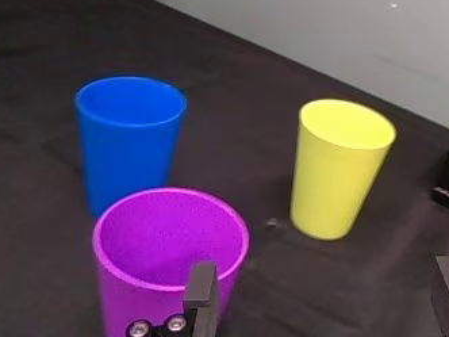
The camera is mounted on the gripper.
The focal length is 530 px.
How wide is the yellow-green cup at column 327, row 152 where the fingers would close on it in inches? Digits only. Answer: 2.1
